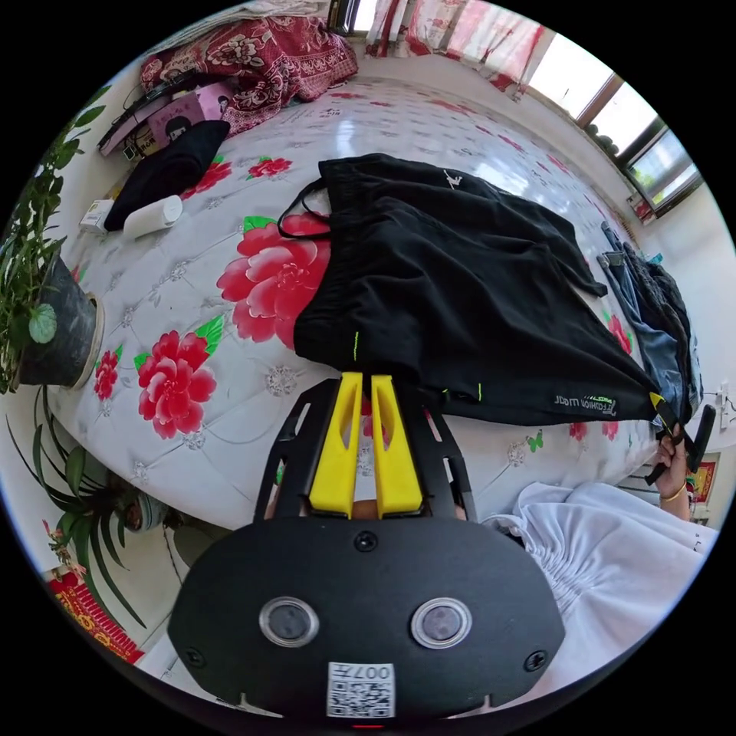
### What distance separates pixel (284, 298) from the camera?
215 millimetres

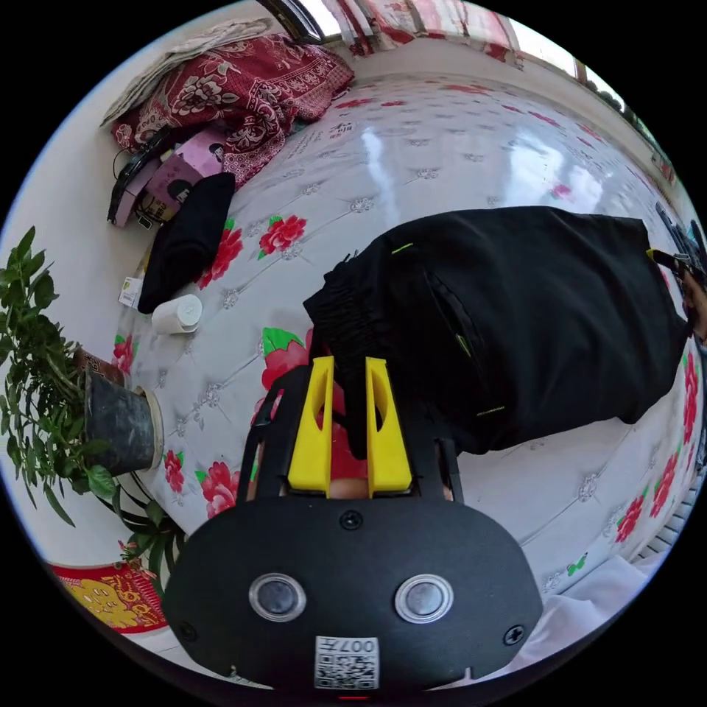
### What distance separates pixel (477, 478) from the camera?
144 millimetres

